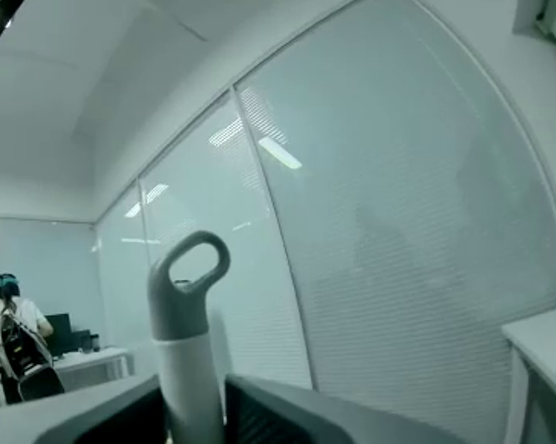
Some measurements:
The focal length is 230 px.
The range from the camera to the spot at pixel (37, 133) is 175.8 cm.
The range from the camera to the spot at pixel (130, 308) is 163.5 cm.
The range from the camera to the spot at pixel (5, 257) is 116.2 cm.
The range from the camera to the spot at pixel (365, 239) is 95.6 cm.
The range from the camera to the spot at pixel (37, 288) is 135.5 cm.
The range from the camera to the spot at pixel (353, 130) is 102.6 cm.
